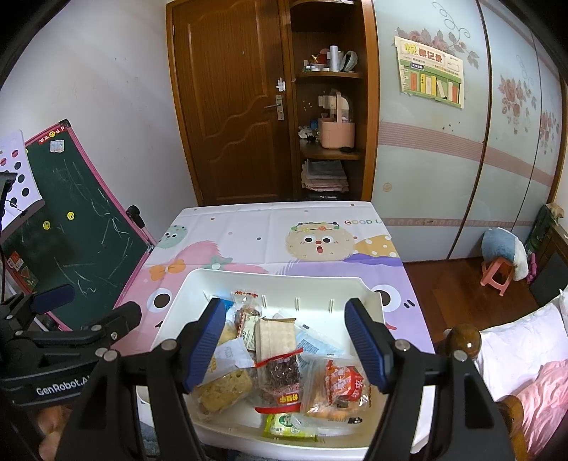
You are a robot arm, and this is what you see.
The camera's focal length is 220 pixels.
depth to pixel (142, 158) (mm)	1025
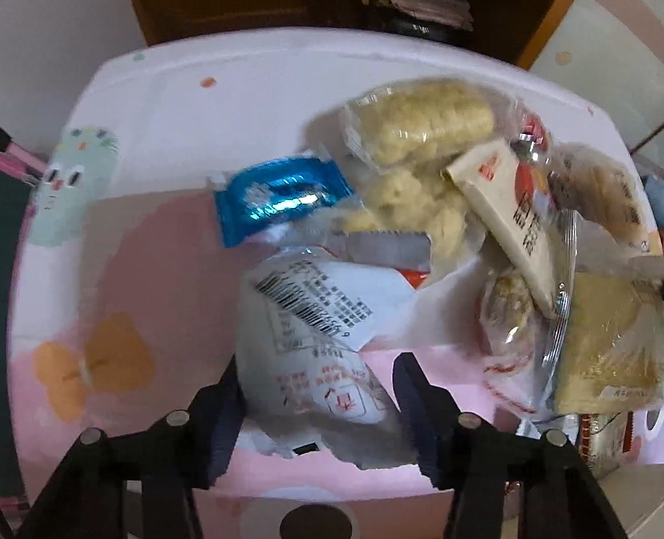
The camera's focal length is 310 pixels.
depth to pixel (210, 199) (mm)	177
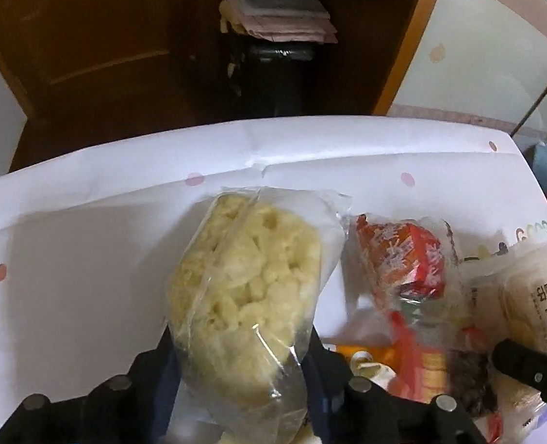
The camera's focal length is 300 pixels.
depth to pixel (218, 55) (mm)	1051
